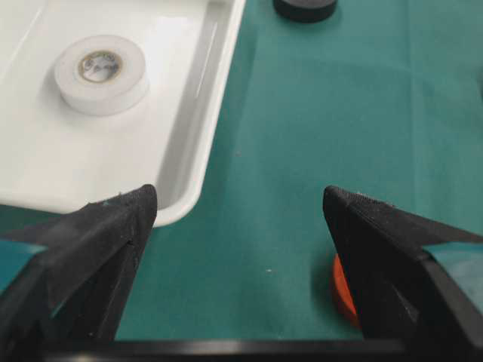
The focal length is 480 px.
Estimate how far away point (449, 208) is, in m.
0.368
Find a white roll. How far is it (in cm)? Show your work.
Location: (100, 74)
Edge pixels: (57, 82), (145, 69)
Size in pixels = √((145 − 57)² + (82 − 69)²) = 89 px
True size ≈ 7.3 cm
Depth = focal length × true size ÷ size in pixels = 480 × 7.3 ÷ 89 = 39.4 cm
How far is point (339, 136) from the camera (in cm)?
40.1
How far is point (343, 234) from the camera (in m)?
0.145
